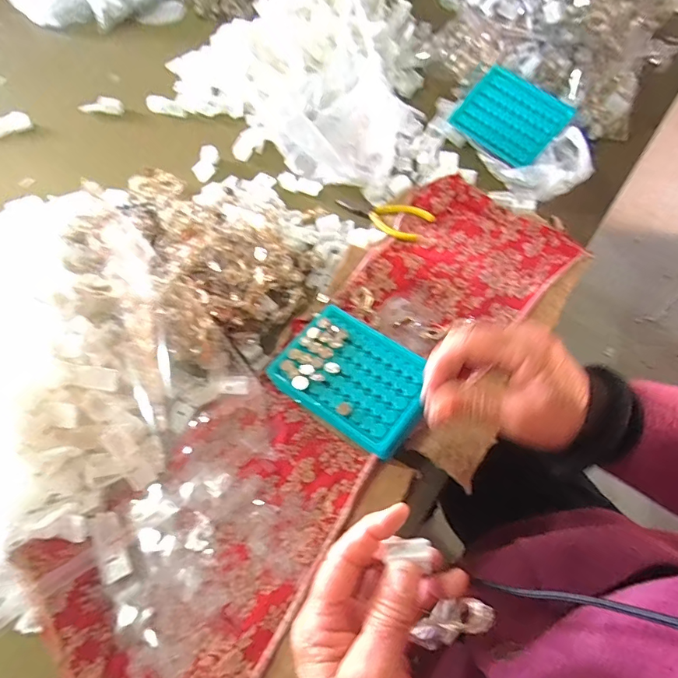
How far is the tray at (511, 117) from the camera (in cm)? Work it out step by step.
Edge pixels: (467, 93), (550, 143)
Physical size parallel to the image plane ≈ 12.4 cm
Apparent size = sqrt((550 - 467)^2 + (143 - 93)^2) = 97 px
Focal length ≈ 450 px
Depth = focal length * physical size / apparent size = 450 * 12.4 / 97 = 57.5 cm
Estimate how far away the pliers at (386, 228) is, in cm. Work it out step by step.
Edge pixels: (338, 205), (435, 217)
Physical size parallel to the image plane ≈ 11.7 cm
Apparent size = sqrt((435 - 338)^2 + (217 - 205)^2) = 98 px
Depth = focal length * physical size / apparent size = 450 * 11.7 / 98 = 53.7 cm
